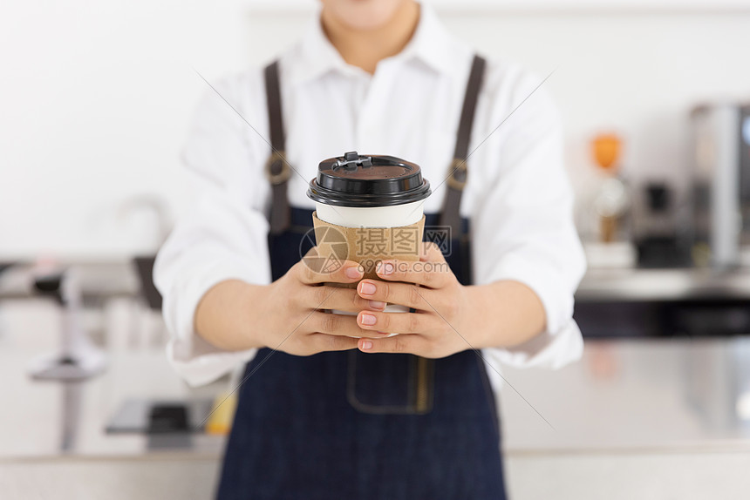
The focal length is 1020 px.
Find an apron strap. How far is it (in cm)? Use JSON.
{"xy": [462, 151], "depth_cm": 109.2}
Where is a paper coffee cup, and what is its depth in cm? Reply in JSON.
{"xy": [370, 209], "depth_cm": 75.0}
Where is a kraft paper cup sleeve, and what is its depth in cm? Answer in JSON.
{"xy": [365, 244], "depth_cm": 76.1}
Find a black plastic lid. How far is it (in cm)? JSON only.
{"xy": [368, 181], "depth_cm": 74.8}
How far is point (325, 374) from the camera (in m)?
1.379
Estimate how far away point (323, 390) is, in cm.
138.4
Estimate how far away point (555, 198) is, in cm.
116.1
